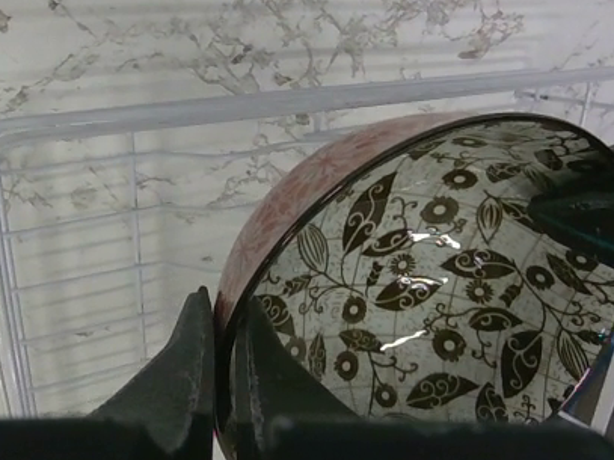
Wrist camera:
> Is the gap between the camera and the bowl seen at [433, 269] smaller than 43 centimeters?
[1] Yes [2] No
[1]
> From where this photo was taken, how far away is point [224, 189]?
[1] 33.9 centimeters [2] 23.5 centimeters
[1]
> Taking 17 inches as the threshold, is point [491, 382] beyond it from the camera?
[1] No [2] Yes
[1]
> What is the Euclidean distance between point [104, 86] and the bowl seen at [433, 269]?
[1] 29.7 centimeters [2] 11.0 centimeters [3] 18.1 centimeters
[3]
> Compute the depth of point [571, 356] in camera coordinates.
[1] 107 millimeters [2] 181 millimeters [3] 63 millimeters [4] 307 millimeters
[2]
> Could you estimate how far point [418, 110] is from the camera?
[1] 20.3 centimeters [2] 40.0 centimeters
[2]
